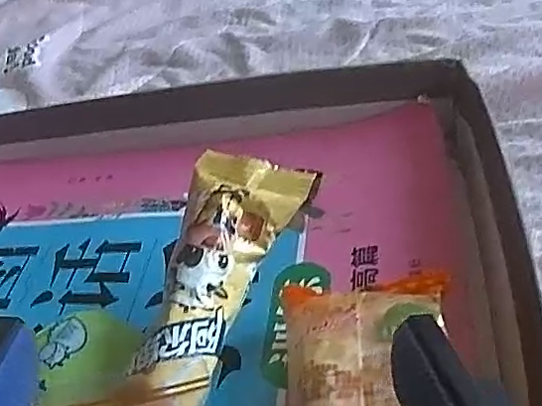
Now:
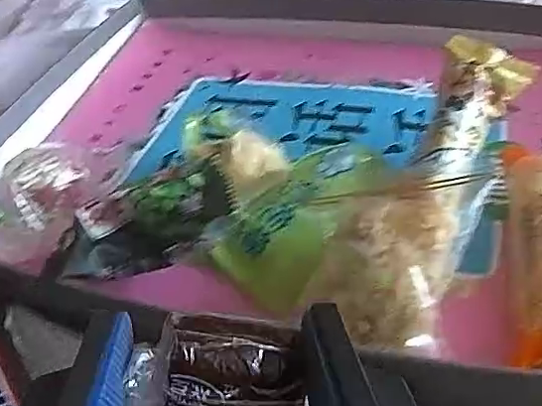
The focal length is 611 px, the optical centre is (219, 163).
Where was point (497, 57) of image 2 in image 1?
[259, 172]
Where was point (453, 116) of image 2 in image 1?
[185, 276]
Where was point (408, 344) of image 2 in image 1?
out of view
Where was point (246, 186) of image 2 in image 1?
out of view
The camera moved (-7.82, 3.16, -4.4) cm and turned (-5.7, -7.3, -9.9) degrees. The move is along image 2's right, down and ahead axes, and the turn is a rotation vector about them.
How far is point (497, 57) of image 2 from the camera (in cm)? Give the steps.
Same point in image 1: (259, 172)
Lens distortion: too large to triangulate
Depth by eye ~ 23.3 cm
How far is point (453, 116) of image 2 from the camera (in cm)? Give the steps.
Same point in image 1: (185, 276)
Lens distortion: too large to triangulate
Depth by eye ~ 21.4 cm
